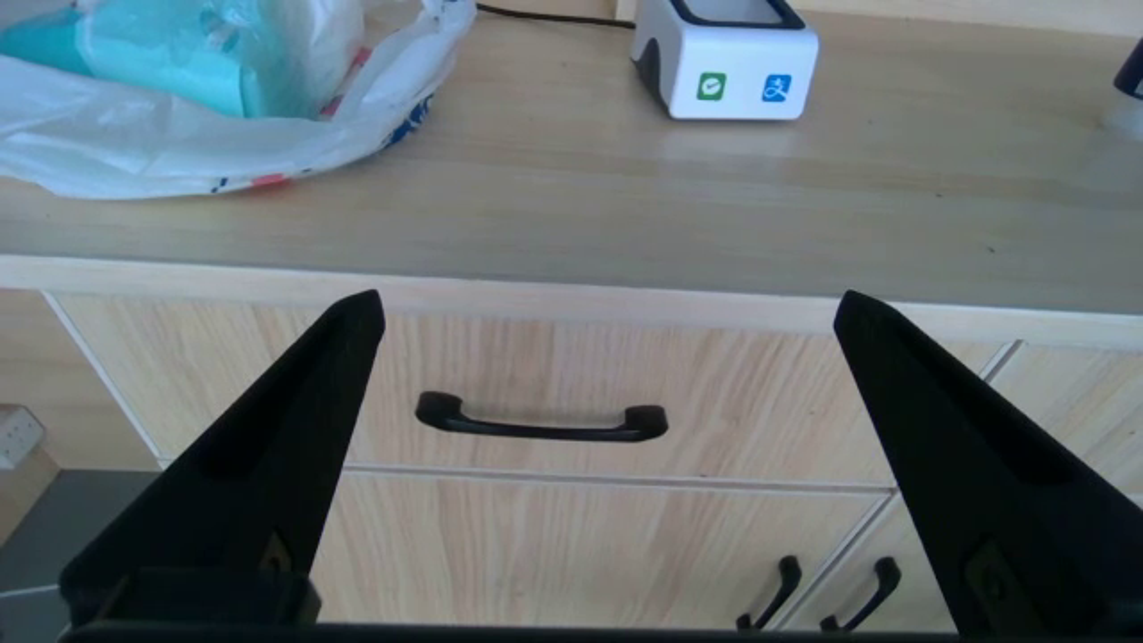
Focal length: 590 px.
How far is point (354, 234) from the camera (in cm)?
27.1
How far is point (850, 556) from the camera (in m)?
0.43
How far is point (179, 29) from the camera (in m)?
0.26
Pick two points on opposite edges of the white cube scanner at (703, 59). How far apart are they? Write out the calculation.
Physical size ≈ 12.7 cm
Opposite edges: (633, 59), (815, 59)
Apparent size = 815 - 633 = 182 px
